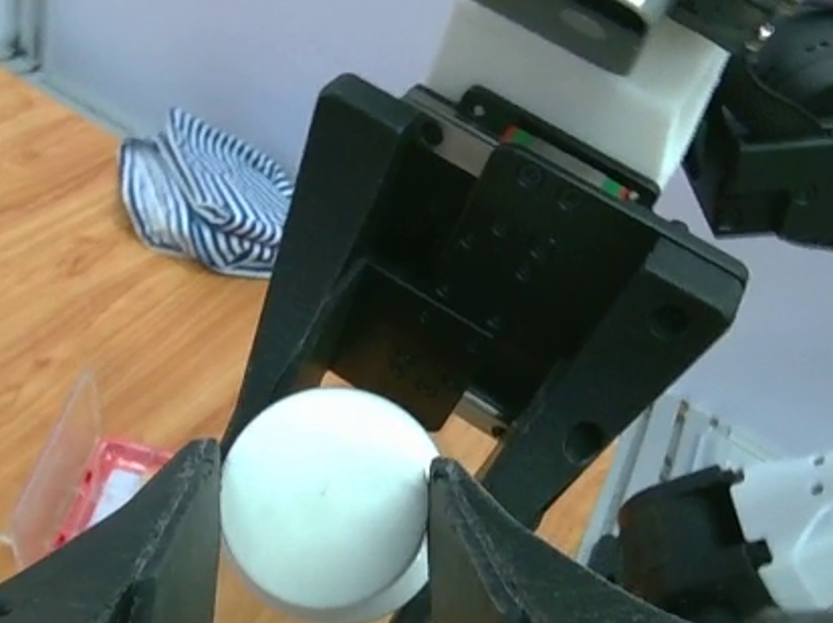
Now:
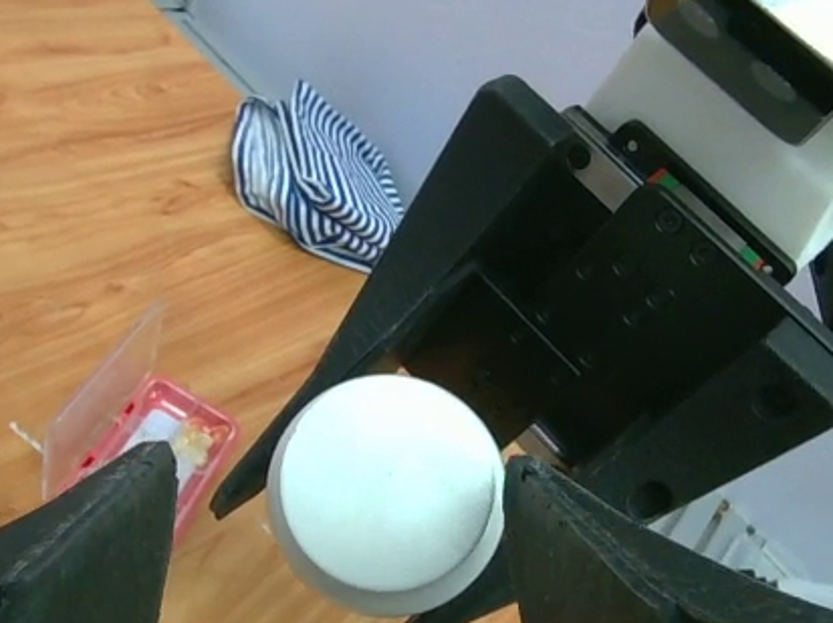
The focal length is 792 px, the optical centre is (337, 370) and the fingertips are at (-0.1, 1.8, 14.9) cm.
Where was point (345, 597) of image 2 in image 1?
[313, 618]
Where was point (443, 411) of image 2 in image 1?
[363, 413]
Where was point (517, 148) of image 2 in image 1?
[369, 141]
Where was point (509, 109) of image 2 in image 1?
[351, 108]
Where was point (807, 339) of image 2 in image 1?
[684, 254]
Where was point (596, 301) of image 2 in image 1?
[486, 265]
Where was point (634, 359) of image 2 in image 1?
[534, 316]
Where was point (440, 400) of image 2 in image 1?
[359, 403]
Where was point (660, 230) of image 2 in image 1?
[525, 186]
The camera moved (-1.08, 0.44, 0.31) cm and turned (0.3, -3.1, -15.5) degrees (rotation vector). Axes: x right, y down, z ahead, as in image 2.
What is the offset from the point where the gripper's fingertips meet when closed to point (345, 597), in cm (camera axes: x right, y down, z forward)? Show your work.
Same point in image 1: (313, 618)
Lens distortion: small
With the camera's turn undone = (313, 618) rotated by (-0.3, 3.1, 15.5) degrees = (289, 612)
Parallax in x = 289 - 345 = -56 px
Pixels from centre = 289 - 337 = -48 px
Depth = (focal length * move right - pixels from centre * move ahead) / parallax = (792 * (-1.08) - (-48) * 0.31) / (-56) = (-855.36 - (-14.88)) / (-56) = -840.48 / (-56) = 15.0 cm
Right of the camera = (x - centre x) * depth / focal length = (345 - 337) * 15.0 / 792 = 0.2 cm
Down from the camera = (y - centre y) * depth / focal length = (597 - 370) * 15.0 / 792 = 4.3 cm
From the fingertips = (right, down, depth) - fingertips = (0.2, 4.3, 15.0) - (-0.1, 1.8, 14.9) = (0.3, 2.5, 0.1) cm
Between the fingers? maybe
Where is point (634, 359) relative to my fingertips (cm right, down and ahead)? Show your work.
Same point in image 1: (534, 316)
Lens distortion: small
With the camera's turn undone = (534, 316) rotated by (-0.3, 3.1, 15.5) degrees = (586, 381)
Parallax in x = 586 - 634 = -48 px
Pixels from centre = 586 - 337 = 249 px
Depth = (focal length * move right - pixels from centre * move ahead) / parallax = (792 * (-1.08) - 249 * 0.31) / (-48) = (-855.36 - 77.19) / (-48) = -932.55 / (-48) = 19.4 cm
Right of the camera = (x - centre x) * depth / focal length = (634 - 337) * 19.4 / 792 = 7.3 cm
Down from the camera = (y - centre y) * depth / focal length = (359 - 370) * 19.4 / 792 = -0.3 cm
From the fingertips = (right, down, depth) - fingertips = (7.3, -0.3, 19.4) - (-0.1, 1.8, 14.9) = (7.4, -2.1, 4.5) cm
Between the fingers? no
